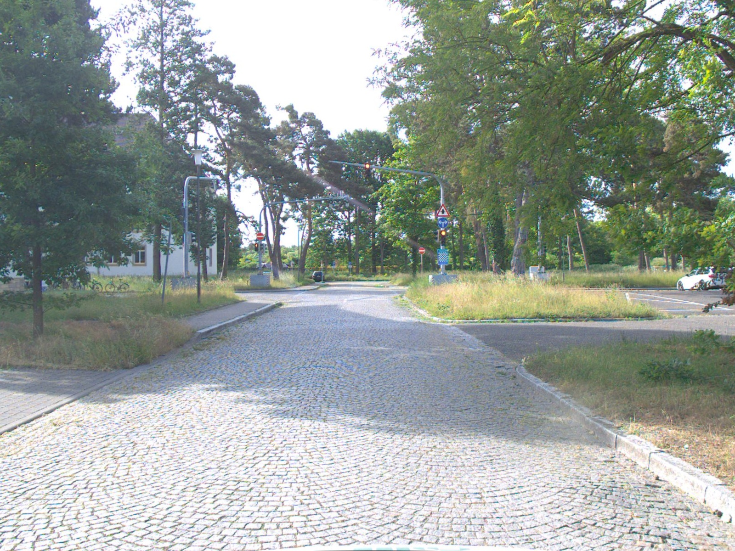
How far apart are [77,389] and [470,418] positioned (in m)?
5.86

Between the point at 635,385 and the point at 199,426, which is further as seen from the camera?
the point at 635,385

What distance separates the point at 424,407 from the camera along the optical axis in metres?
8.34

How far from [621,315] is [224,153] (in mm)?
40913

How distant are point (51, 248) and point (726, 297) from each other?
11.5 meters

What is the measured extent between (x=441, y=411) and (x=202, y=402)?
2.85 meters

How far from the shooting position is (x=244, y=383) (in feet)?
33.7

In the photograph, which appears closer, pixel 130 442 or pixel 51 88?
pixel 130 442

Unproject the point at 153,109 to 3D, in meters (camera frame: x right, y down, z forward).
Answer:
(-15.54, -11.49, 53.93)

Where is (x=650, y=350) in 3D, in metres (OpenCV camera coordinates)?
(4.48, 1.13, 11.70)

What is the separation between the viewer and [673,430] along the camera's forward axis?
667 centimetres

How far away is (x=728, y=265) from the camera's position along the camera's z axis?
682 centimetres

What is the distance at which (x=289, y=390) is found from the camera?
9466mm

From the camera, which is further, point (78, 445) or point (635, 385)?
point (635, 385)

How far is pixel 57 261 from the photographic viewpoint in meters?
14.2

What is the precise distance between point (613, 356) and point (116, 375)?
7.60 meters

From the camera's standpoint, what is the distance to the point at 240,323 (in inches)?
893

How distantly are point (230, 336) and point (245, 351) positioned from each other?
3416 millimetres

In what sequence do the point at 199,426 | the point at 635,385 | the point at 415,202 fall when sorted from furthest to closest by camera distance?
the point at 415,202, the point at 635,385, the point at 199,426

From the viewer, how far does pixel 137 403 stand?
900 cm

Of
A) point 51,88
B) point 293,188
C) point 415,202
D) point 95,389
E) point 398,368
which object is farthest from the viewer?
point 415,202

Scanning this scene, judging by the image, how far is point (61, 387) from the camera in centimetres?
1070

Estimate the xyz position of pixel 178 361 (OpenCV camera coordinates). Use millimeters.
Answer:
(-3456, 1496, 13565)
